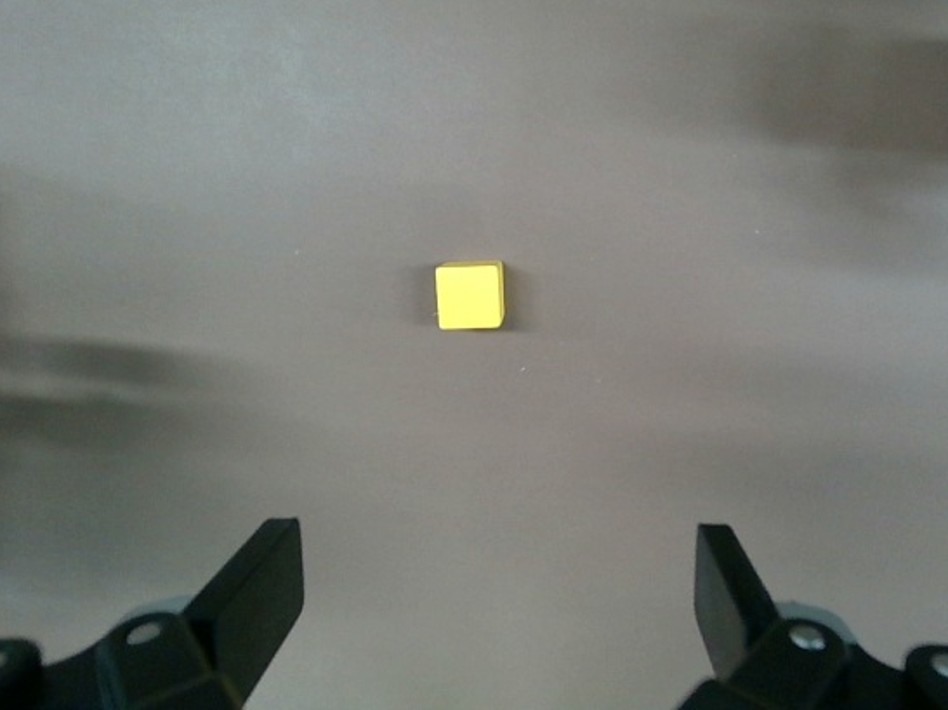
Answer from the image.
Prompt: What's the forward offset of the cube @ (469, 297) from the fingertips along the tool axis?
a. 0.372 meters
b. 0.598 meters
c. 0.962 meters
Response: a.

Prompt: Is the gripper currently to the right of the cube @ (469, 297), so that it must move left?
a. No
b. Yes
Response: b.

